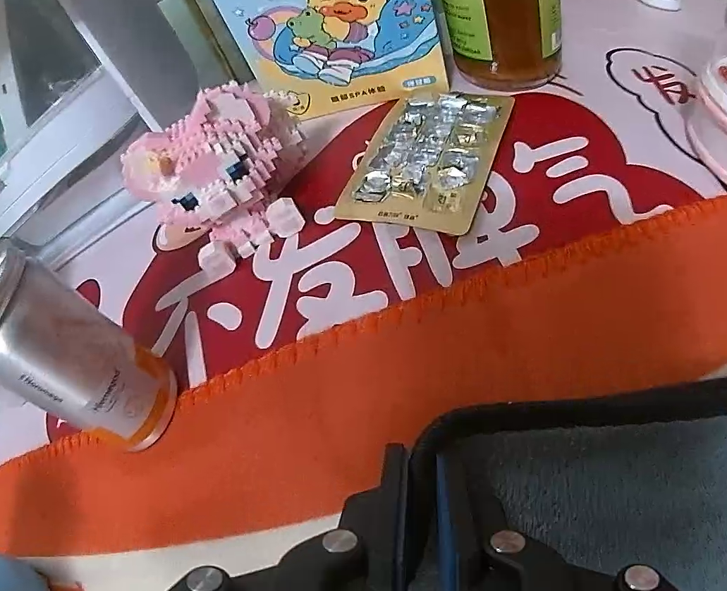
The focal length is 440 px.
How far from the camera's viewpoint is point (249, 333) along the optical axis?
20.7 centimetres

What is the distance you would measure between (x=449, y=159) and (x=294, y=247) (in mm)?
94

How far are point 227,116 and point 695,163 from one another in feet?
0.81

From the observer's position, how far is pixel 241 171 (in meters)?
0.20

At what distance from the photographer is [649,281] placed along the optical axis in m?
0.16

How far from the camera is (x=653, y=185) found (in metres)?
0.18

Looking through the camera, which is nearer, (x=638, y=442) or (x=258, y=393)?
(x=638, y=442)

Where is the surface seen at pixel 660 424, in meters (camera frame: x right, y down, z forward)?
(0.098, 0.041, 0.114)

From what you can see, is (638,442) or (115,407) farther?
(115,407)

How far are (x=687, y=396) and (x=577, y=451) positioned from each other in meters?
0.05

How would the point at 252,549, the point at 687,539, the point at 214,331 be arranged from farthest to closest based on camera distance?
the point at 214,331 > the point at 252,549 > the point at 687,539

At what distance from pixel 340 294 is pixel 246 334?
0.167 feet

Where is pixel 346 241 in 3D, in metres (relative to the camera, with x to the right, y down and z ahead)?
(-0.009, -0.027, 0.218)

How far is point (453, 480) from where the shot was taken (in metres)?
0.09

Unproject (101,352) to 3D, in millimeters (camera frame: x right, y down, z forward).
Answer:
(-112, 20, 160)

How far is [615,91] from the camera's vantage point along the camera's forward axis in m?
0.23

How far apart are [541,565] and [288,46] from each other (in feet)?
0.93

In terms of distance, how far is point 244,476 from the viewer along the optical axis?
0.17 m

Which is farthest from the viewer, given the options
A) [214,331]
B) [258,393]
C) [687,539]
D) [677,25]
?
[677,25]

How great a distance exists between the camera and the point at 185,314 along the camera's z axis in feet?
0.75

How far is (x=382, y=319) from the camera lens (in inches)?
7.33

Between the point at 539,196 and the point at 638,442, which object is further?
the point at 539,196

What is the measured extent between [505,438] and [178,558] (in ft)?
0.50
